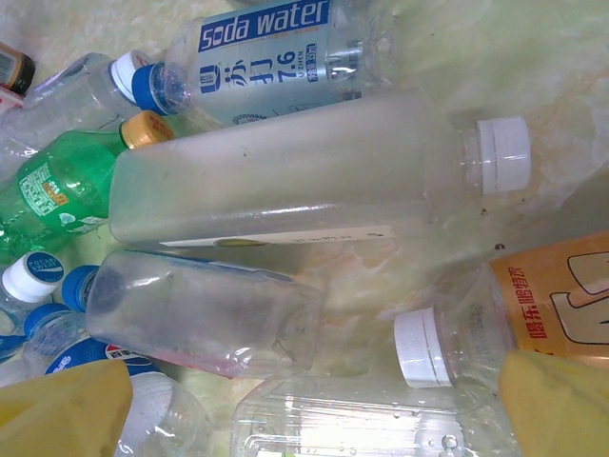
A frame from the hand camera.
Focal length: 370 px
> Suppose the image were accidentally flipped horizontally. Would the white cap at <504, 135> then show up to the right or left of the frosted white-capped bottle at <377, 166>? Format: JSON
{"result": "left"}
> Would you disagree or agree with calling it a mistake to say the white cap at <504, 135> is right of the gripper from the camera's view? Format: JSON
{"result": "disagree"}
